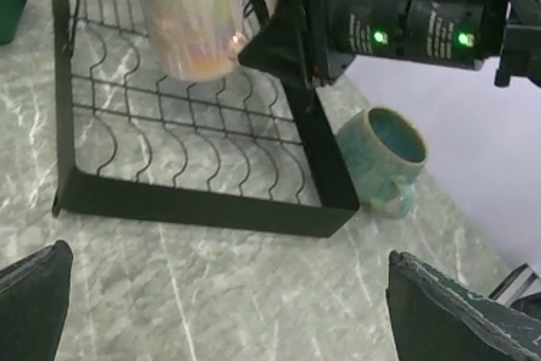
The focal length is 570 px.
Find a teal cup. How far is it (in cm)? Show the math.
Position in the image: (382, 184)
Edge pixels: (369, 109), (407, 213)
Size in pixels = √((407 − 369)² + (213 − 109)²) = 111 px
Actual size ≈ 12.9 cm
Depth = focal length × actual size ÷ size in pixels = 570 × 12.9 ÷ 111 = 66.2 cm
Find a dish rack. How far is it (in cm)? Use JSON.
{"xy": [238, 151], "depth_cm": 61.2}
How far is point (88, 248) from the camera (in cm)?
46.5
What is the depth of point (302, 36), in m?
0.42
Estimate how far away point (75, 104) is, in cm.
54.2
